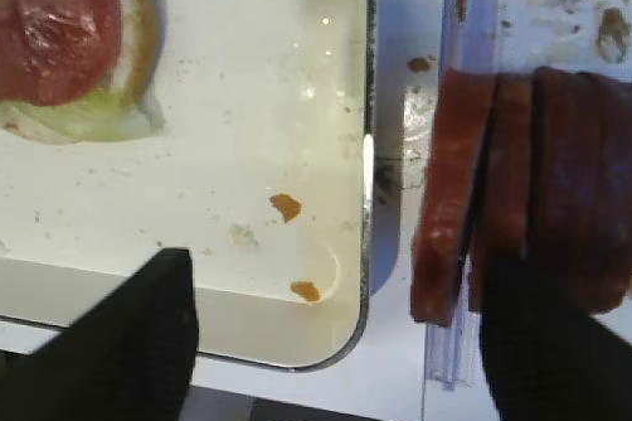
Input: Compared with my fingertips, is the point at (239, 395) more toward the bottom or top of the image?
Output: Bottom
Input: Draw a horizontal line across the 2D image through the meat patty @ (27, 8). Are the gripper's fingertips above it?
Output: No
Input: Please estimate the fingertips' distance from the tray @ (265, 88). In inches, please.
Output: 3.9 inches
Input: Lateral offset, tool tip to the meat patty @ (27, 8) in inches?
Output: Left 3.6 inches
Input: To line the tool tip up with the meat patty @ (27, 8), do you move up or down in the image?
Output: Up
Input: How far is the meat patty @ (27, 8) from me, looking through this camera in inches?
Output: 7.1 inches
